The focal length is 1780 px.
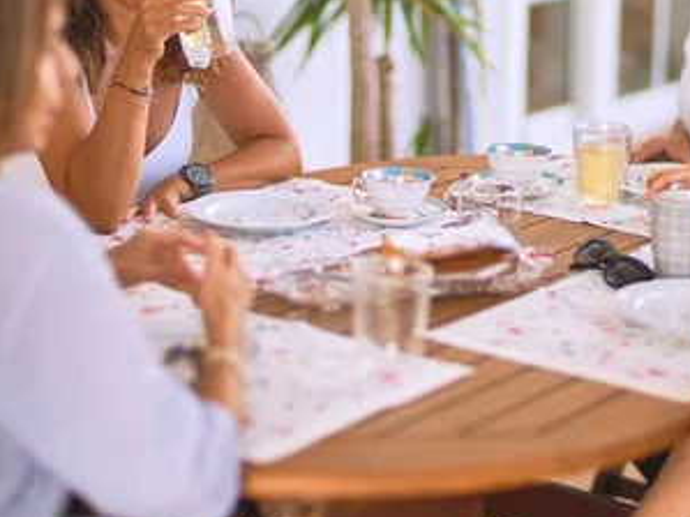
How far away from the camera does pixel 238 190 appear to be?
259 centimetres

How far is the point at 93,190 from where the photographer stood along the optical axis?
8.06ft

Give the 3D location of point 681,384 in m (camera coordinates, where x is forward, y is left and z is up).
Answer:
(1.80, -0.34, -0.13)

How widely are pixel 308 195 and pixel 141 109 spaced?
26 centimetres

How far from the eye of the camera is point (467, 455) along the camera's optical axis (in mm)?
1627

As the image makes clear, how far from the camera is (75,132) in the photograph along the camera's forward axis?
2.57 metres

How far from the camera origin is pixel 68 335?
4.76 ft

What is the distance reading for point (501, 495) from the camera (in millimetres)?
2792

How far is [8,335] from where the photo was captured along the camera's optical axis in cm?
145

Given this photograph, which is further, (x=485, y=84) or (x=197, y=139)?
(x=485, y=84)

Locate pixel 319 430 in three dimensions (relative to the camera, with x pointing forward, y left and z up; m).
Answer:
(1.66, 0.02, -0.16)

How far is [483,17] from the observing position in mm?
5144

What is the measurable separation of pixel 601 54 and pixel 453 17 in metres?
1.61

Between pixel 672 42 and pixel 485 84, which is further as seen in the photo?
pixel 672 42

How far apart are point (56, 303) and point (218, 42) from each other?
1.09 m

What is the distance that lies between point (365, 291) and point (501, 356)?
0.17 metres

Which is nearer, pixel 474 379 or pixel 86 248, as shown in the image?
pixel 86 248

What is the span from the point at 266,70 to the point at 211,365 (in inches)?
93.3

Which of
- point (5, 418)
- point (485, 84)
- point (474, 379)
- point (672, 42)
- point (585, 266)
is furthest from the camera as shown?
point (672, 42)

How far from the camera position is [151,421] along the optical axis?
1472 millimetres

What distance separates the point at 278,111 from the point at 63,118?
386 millimetres

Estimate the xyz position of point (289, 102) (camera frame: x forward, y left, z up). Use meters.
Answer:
(4.53, 0.14, 0.40)

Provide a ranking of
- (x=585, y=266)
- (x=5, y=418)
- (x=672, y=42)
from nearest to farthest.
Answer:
(x=5, y=418) → (x=585, y=266) → (x=672, y=42)
